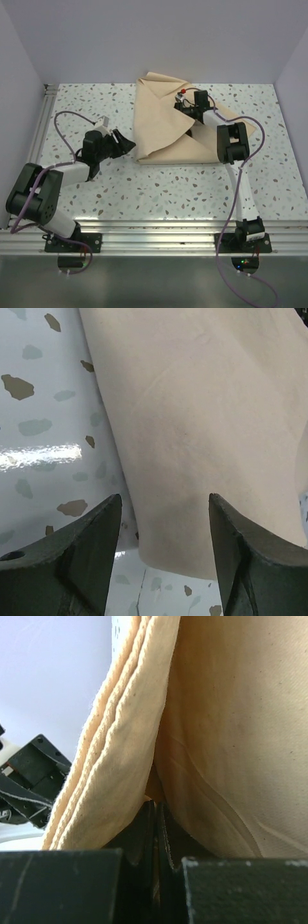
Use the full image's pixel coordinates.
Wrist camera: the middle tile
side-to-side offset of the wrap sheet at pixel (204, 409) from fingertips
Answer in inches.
1.0 inches right
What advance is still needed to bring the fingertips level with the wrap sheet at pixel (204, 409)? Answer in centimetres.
7.4 centimetres
